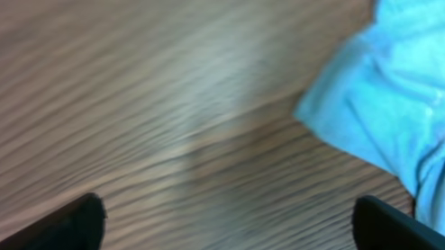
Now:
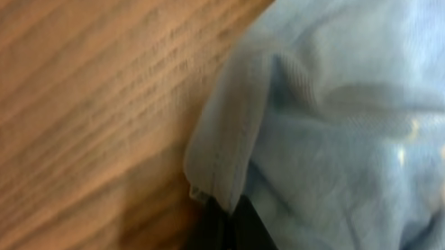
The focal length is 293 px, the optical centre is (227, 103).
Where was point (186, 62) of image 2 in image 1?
[312, 44]
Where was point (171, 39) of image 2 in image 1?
[306, 30]
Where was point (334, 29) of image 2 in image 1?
[399, 39]
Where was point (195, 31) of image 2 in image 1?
[321, 28]
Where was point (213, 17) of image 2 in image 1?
[332, 22]
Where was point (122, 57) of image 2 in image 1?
[278, 36]
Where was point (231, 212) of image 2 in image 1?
on the gripper
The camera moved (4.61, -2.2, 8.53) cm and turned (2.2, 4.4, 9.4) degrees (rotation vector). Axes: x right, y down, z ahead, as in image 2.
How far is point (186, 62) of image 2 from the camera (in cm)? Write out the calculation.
In image 1: (312, 44)
Lens distortion: small
Without the rotation = (312, 44) rotated by (-2.2, -4.4, -9.4) degrees = (278, 46)
Shift in x = 278 - 186 = 92 px
Pixels from centre = 278 - 227 = 51 px
Depth = (focal length · move right - pixels from centre · move ahead) / shift = (293 · 4.61 - 51 · 8.53) / 92 = (1350.73 - 435.03) / 92 = 915.7 / 92 = 10.0 cm
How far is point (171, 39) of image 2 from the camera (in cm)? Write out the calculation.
In image 1: (306, 30)
Lens distortion: small
Without the rotation = (306, 30) rotated by (-2.2, -4.4, -9.4) degrees = (270, 33)
Shift in x = 270 - 171 = 99 px
Pixels from centre = 270 - 227 = 43 px
Depth = (focal length · move right - pixels from centre · move ahead) / shift = (293 · 4.61 - 43 · 8.53) / 99 = (1350.73 - 366.79) / 99 = 983.94 / 99 = 9.9 cm
